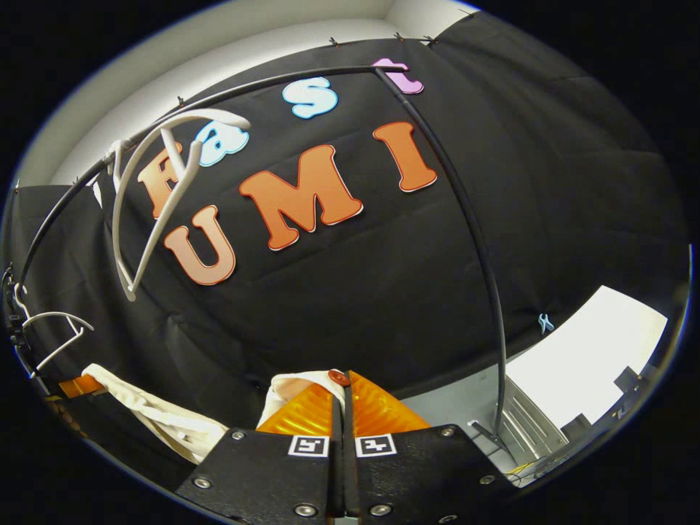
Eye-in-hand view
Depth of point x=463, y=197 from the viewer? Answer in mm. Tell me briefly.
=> Close to 302 mm.
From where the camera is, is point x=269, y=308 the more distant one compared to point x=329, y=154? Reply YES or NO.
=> YES
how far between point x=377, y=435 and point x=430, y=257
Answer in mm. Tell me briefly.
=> Roughly 790 mm.
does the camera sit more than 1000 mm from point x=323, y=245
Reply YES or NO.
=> NO
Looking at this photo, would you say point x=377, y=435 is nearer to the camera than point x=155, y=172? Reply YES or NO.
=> YES
